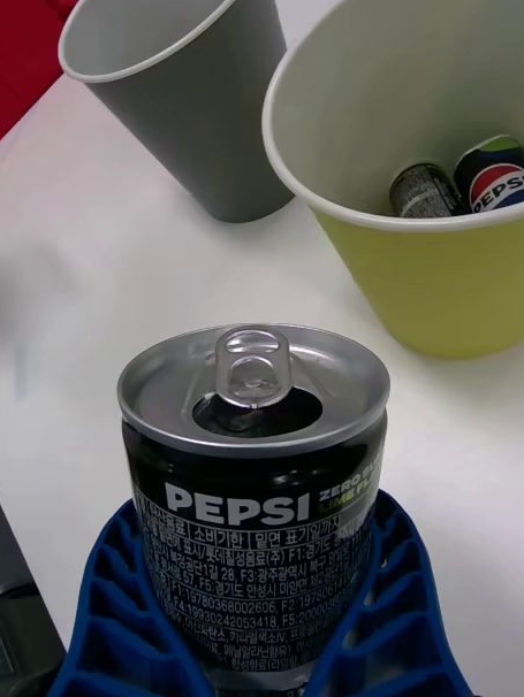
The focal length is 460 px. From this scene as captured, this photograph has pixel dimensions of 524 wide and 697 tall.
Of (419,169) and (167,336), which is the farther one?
(167,336)

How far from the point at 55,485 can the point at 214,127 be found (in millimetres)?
402

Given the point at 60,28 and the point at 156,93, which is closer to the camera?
the point at 156,93

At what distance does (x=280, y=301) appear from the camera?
1.588 feet

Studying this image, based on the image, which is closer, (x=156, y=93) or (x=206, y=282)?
(x=156, y=93)

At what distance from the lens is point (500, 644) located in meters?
0.305

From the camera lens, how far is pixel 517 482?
1.114 feet

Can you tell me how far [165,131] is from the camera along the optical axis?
41.2cm

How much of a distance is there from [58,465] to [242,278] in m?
0.291

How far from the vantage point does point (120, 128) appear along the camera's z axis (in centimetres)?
73.8

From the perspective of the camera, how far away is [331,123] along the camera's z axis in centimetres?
32.9

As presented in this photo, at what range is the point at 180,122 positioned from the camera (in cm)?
40.0

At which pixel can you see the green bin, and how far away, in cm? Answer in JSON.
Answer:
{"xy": [446, 285], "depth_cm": 25.0}

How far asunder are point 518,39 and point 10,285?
26.17 inches

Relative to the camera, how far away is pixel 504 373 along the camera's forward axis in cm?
37.2

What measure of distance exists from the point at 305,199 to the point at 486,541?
28.0 cm

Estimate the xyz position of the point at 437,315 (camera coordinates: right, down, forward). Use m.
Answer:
(0.116, -0.022, 0.301)

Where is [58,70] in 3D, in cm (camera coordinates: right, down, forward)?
(-41.4, -56.5, 89.7)

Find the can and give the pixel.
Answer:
(255,457)
